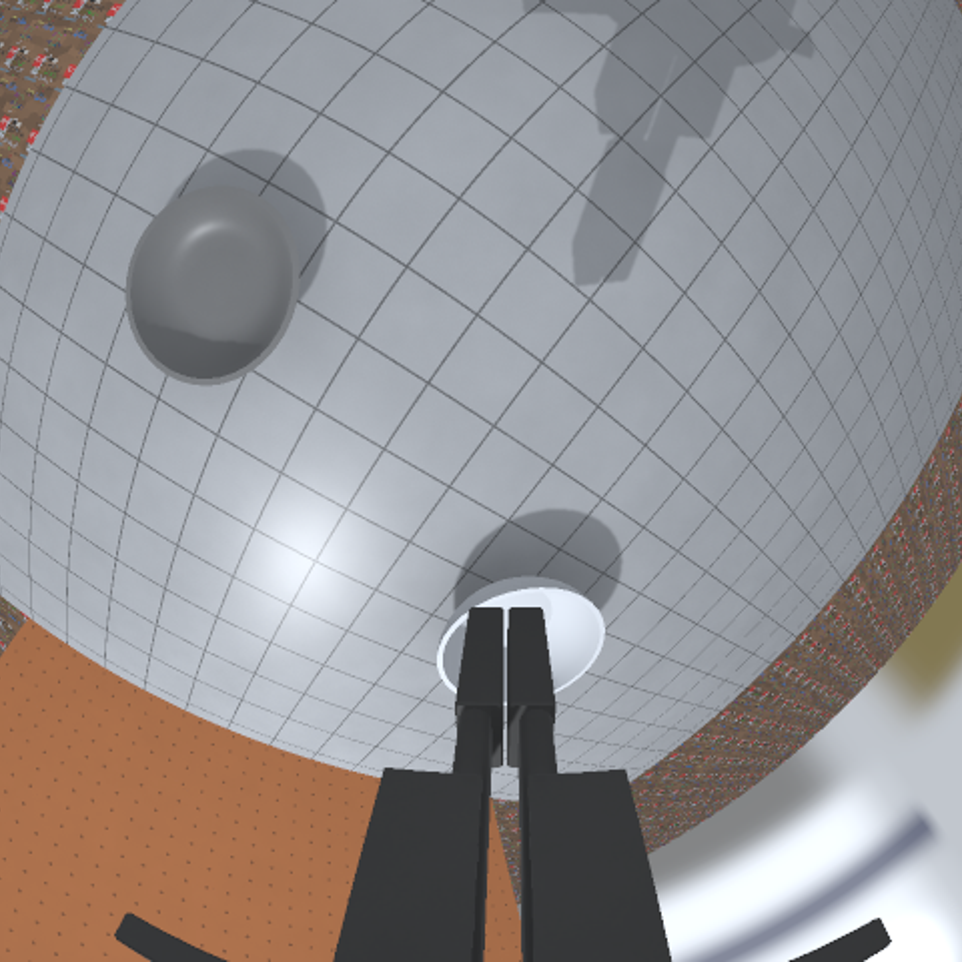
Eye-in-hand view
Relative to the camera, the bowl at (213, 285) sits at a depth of 15 centimetres.
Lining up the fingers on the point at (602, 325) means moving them 5 centimetres right and 9 centimetres up.
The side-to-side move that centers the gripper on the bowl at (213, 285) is 13 centimetres left.
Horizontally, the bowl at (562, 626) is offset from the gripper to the right.
